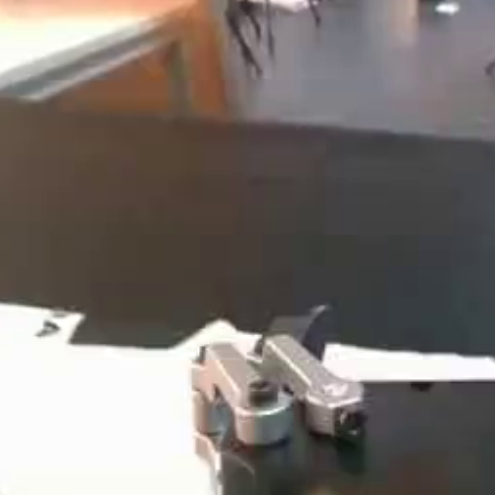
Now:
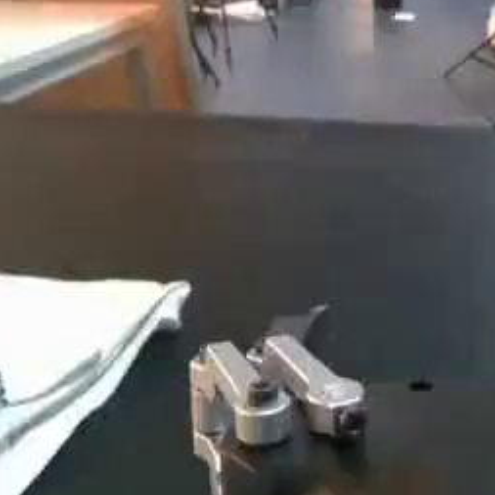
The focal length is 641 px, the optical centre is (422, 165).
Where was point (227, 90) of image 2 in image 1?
[269, 80]
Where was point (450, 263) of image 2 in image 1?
[476, 300]
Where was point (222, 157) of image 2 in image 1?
[245, 168]
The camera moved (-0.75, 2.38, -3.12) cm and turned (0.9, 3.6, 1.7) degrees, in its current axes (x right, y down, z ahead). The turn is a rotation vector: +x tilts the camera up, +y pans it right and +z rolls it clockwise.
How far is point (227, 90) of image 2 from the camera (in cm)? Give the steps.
In image 1: (269, 80)
Lens distortion: small
Without the rotation = (269, 80) rotated by (-0.9, -3.6, -1.7) degrees = (224, 94)
Disparity in y = 94 − 90 = 4 px, too small to triangulate
Depth by eye ≈ 349.5 cm
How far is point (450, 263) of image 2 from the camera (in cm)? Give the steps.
In image 1: (476, 300)
Lens distortion: small
Without the rotation = (476, 300) rotated by (-0.9, -3.6, -1.7) degrees = (440, 309)
Disparity in y = 309 − 263 = 46 px
Pixels from centre = 309 − 165 = 144 px
Depth = (focal length × move down − pixels from centre × move ahead) / disparity = (641 × 2.38 − 144 × (-3.12)) / 46 = (1525.58 − (-449.28)) / 46 = 1974.86 / 46 = 42.9 cm
